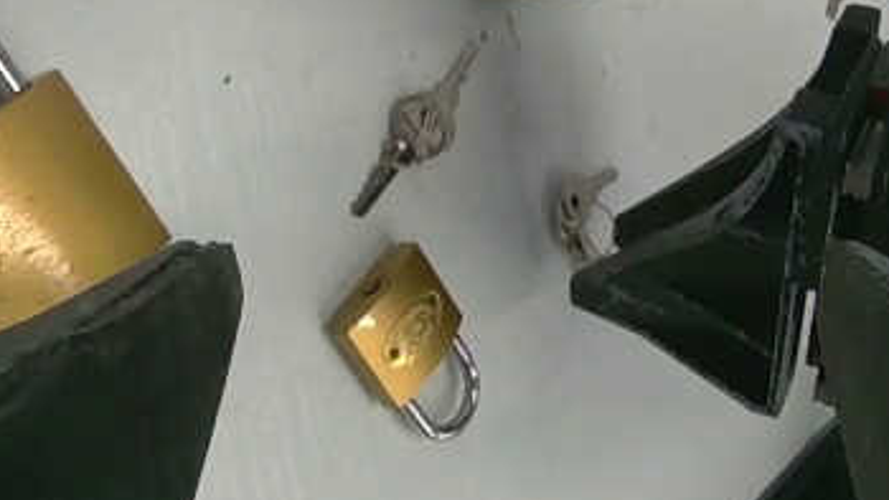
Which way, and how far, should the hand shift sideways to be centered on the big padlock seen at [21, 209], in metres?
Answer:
Left by 0.098 metres.
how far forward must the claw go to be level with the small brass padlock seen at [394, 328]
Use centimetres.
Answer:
Roughly 5.5 centimetres.
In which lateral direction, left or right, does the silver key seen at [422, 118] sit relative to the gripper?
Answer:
Left.
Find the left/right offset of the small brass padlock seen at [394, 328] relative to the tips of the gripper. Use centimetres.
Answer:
Left by 3.6 centimetres.
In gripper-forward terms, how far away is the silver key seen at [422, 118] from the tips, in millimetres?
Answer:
Roughly 116 millimetres.
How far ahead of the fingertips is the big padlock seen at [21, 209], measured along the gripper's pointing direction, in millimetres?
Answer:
Roughly 30 millimetres.
